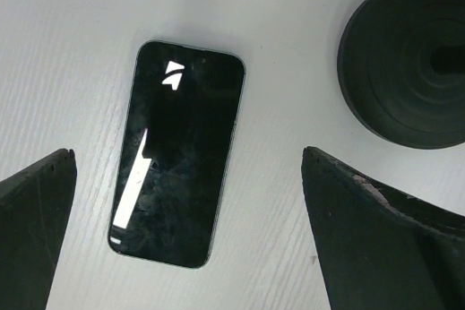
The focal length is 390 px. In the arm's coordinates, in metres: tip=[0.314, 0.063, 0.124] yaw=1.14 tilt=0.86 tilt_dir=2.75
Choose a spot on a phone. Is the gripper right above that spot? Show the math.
Phone: pixel (176, 151)
Going straight down, the gripper lands at: (196, 132)
Gap right in the image ≈ -0.014 m
Gap up in the image ≈ -0.013 m
Image right, in the arm's axes = (cos(yaw), sin(yaw)) = (cos(1.14), sin(1.14)) = (0.418, 0.909)
Image up, in the arm's axes = (-sin(yaw), cos(yaw)) = (-0.909, 0.418)
Move = gap right · image right + gap up · image up = -0.014 · (0.418, 0.909) + (-0.013) · (-0.909, 0.418) = (0.006, -0.018) m
Target = tip + move = (0.314, 0.063) + (0.006, -0.018) = (0.320, 0.045) m
Length of the move = √(0.006² + (-0.018)²) = 0.019 m
Lined up (within 0.02 m)? 0.019 < 0.02, so yes
